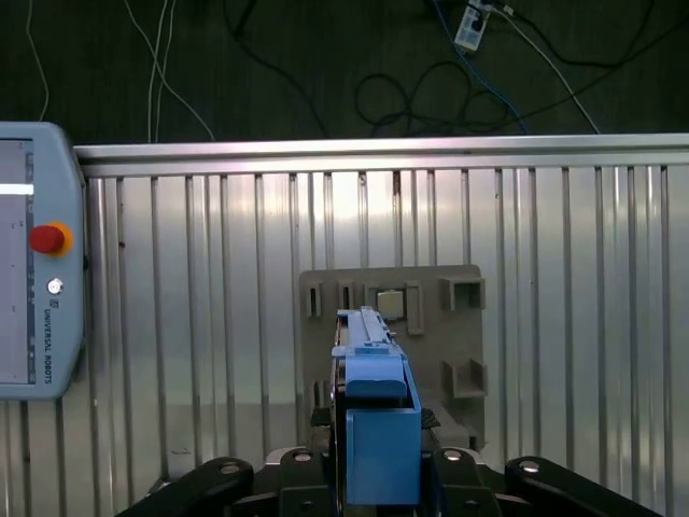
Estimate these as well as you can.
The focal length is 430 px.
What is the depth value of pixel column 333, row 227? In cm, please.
49.4 cm
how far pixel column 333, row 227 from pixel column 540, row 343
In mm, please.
279 mm
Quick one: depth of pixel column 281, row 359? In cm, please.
49.5 cm
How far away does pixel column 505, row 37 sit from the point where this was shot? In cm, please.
133.3 cm
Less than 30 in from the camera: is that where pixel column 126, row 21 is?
Nope
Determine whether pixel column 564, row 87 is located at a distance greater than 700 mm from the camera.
Yep
